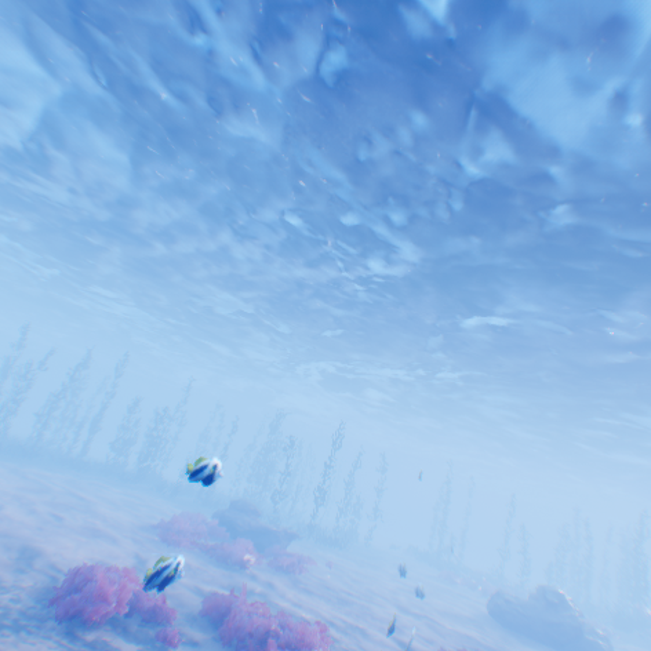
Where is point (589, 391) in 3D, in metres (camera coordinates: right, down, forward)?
(15.61, 3.81, 25.79)

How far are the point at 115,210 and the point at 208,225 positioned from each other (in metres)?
5.16

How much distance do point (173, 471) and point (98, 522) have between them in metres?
44.7

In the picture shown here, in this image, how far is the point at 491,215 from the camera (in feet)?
46.1

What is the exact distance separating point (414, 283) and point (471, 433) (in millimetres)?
32356

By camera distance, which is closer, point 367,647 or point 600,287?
point 367,647

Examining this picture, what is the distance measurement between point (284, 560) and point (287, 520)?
19.2 m

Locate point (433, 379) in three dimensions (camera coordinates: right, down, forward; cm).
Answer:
(806, 396, 3263)

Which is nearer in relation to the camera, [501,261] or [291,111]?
[291,111]

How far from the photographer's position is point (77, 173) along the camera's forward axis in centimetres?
1922

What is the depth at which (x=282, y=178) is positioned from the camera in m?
15.4

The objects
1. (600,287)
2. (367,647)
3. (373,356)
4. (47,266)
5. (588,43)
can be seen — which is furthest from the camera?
(47,266)

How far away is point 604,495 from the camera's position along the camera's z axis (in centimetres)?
6003

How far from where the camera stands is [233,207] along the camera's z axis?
18153 millimetres

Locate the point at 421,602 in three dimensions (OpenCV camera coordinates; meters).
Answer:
(4.31, 12.29, 19.93)

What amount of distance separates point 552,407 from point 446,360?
367 inches

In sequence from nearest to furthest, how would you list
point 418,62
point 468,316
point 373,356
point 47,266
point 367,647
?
point 418,62 → point 367,647 → point 468,316 → point 373,356 → point 47,266

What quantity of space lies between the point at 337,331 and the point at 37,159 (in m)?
18.0

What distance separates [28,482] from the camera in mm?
20518

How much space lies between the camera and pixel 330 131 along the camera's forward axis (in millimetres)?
12702

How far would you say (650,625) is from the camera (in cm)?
2863

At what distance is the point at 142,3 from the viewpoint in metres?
10.6

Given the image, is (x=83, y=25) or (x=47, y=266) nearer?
(x=83, y=25)
